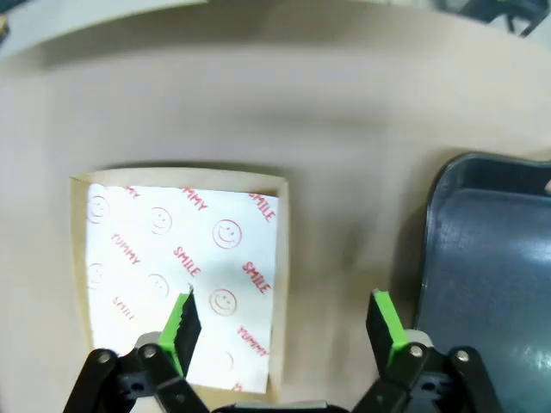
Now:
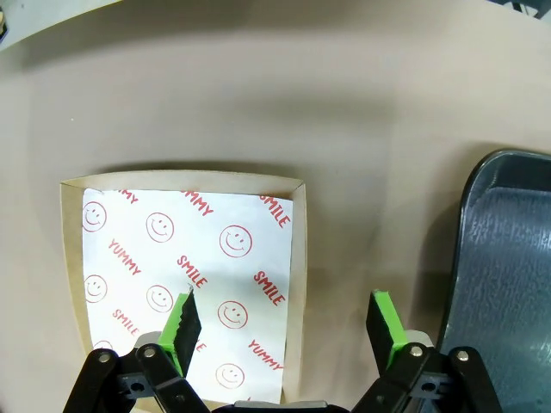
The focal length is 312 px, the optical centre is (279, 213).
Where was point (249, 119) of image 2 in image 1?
[241, 125]
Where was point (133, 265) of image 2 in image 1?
[132, 255]
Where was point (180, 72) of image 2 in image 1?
[181, 82]
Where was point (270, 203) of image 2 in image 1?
[258, 200]
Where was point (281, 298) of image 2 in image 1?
[267, 286]
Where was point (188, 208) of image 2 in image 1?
[185, 203]
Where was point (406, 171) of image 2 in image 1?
[381, 173]
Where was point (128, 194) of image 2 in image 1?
[131, 190]
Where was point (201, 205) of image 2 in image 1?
[196, 200]
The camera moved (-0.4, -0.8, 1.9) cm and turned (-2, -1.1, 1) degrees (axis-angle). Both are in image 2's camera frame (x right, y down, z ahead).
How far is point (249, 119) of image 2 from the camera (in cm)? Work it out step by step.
Match in image 1: (241, 125)
Lens distortion: small
Without the rotation = (241, 125) rotated by (2, 1.1, -1) degrees = (245, 114)
Shift in y = 114 - 119 = -5 px, too small to triangulate
Estimated depth ≈ 15.1 cm
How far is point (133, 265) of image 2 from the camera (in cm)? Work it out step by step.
Match in image 1: (132, 255)
Lens distortion: too large to triangulate
Estimated depth ≈ 16.4 cm
